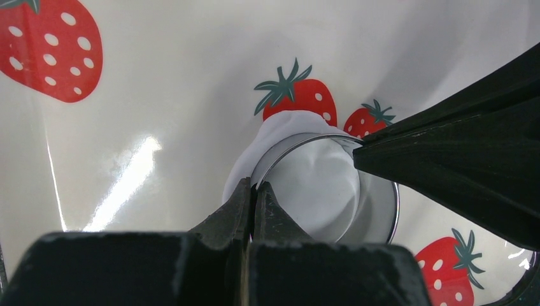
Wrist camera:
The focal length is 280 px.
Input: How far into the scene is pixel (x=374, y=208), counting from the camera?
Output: Its depth is about 16.9 cm.
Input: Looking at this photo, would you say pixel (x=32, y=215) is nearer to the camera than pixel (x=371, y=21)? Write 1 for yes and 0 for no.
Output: 1
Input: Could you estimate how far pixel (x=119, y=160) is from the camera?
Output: 14.5 cm or so.
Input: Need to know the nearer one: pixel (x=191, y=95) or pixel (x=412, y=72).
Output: pixel (x=191, y=95)
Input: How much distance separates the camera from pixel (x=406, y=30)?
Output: It's roughly 17.6 cm from the lens.
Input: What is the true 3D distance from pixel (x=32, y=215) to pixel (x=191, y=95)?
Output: That's roughly 10.1 cm.
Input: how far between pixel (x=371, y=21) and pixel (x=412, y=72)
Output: 4.5 cm or so.
